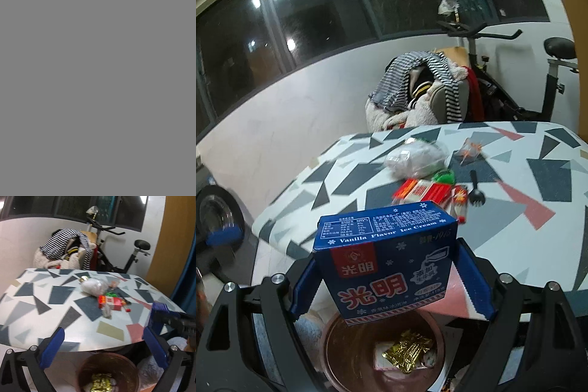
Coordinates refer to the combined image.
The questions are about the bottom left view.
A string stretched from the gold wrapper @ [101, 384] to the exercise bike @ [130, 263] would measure one hundred twenty centimetres.
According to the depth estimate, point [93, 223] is one hundred six centimetres from the camera.
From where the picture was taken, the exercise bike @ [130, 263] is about one hundred twelve centimetres away.
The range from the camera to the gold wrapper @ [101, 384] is thirty-seven centimetres.
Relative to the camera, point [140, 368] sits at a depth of thirty-six centimetres.
